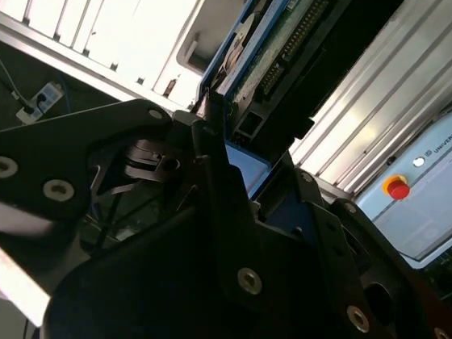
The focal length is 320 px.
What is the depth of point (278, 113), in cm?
13.2
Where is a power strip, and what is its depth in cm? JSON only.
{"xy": [52, 90], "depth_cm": 129.8}
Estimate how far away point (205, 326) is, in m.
0.061
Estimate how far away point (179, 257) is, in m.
0.072
